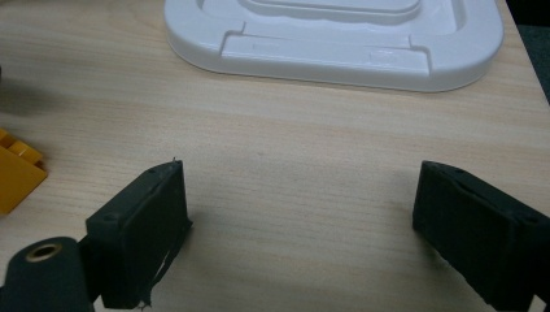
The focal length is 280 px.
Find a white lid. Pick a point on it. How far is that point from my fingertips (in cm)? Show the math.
Where the fingertips would meet: pixel (296, 172), depth ~ 11.2 cm
White lid: pixel (411, 44), depth ~ 12.6 cm
Forward = object depth - fingertip depth = 12.6 - 11.2 = 1.4 cm
Right of the fingertips ~ 5.3 cm
Down from the fingertips ~ -5.6 cm
Distance = sqrt(forward**2 + right**2 + down**2) = sqrt(1.4**2 + 5.3**2 + (-5.6)**2) = 7.8 cm
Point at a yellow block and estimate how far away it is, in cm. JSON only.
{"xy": [21, 174], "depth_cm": 10.1}
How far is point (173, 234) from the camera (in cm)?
7.6
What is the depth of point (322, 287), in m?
0.09
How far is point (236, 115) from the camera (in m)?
0.12
